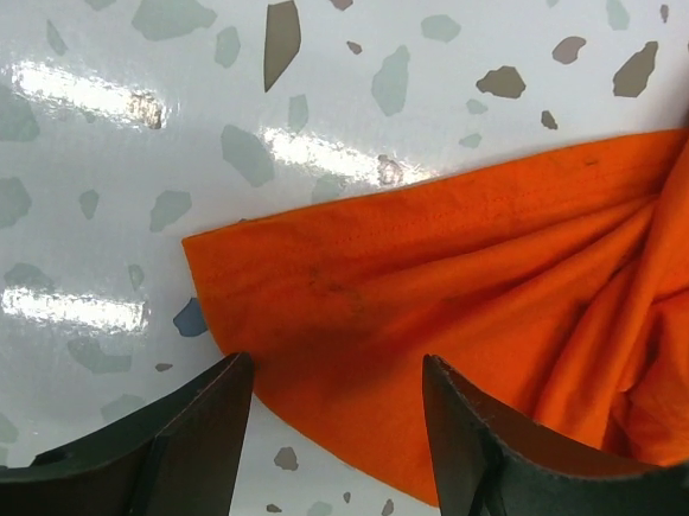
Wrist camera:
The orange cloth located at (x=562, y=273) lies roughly 0.09 m from the fingertips.
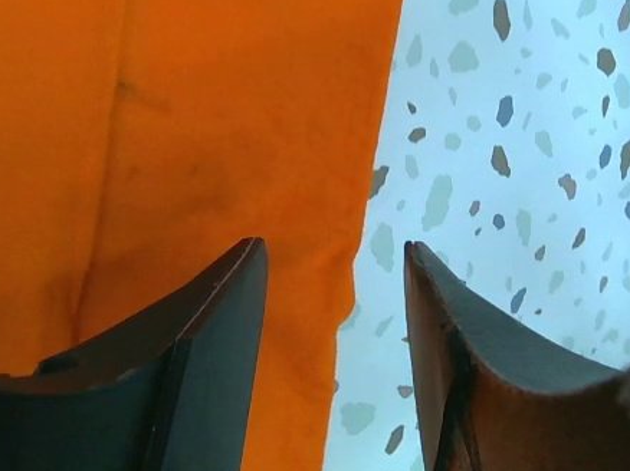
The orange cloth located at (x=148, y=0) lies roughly 0.09 m from the fingertips.
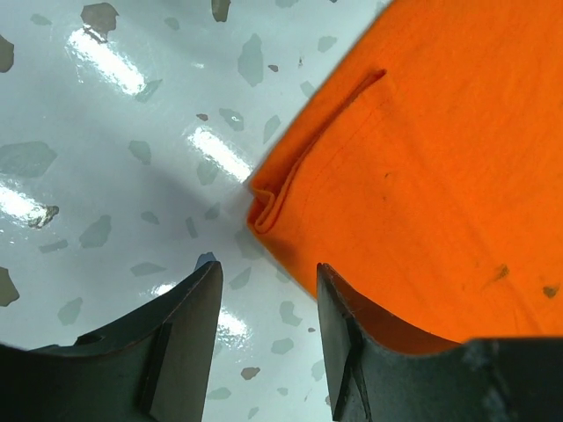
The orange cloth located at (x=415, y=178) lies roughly 0.12 m from the fingertips.
